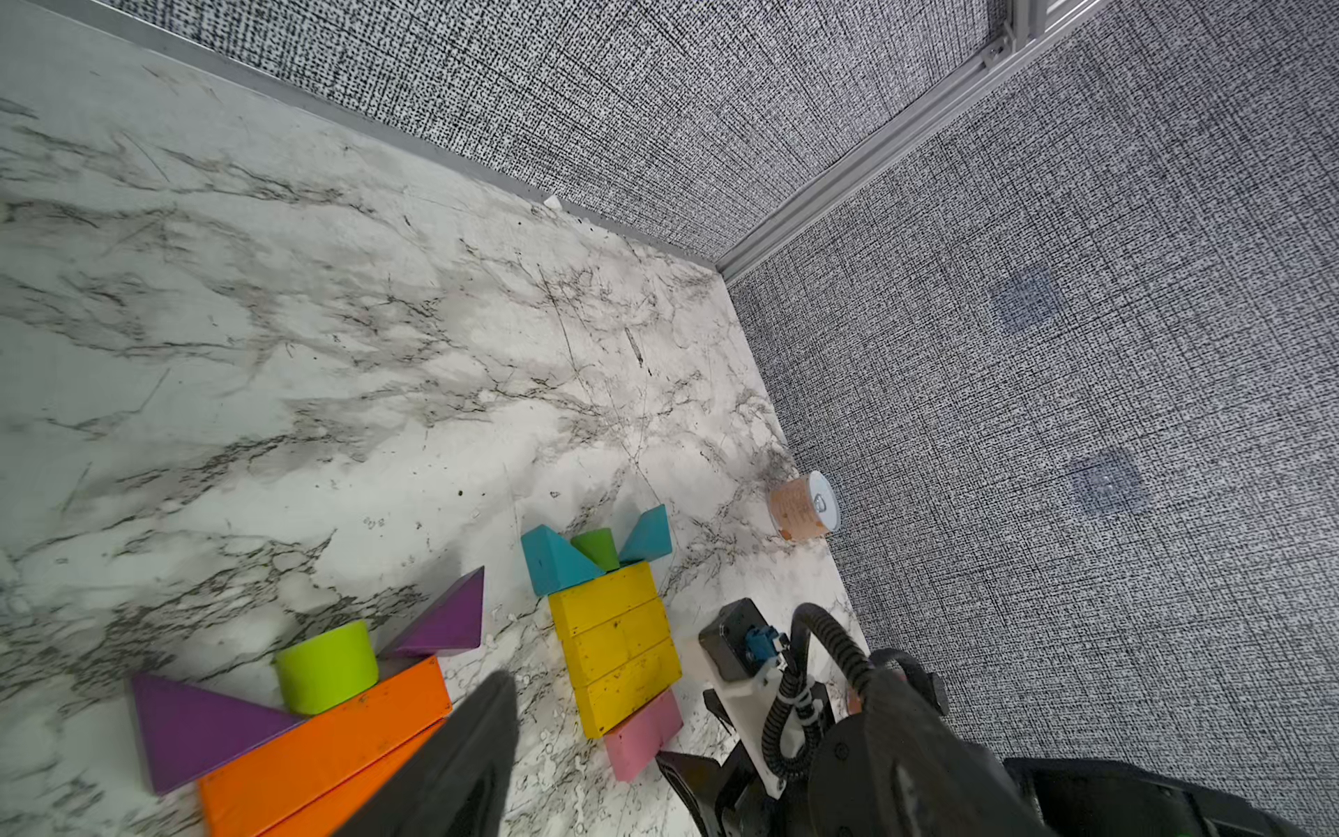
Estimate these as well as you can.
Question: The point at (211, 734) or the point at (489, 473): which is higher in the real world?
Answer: The point at (211, 734).

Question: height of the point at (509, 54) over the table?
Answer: 7.7 cm.

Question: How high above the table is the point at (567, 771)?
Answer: 0.0 cm.

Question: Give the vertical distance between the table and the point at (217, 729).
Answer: 2.9 cm.

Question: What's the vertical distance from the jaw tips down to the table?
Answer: 21.3 cm.

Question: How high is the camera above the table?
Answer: 28.5 cm.

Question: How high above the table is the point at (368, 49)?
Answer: 2.7 cm.

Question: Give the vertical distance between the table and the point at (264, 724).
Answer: 2.9 cm.

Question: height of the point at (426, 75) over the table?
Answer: 3.1 cm.

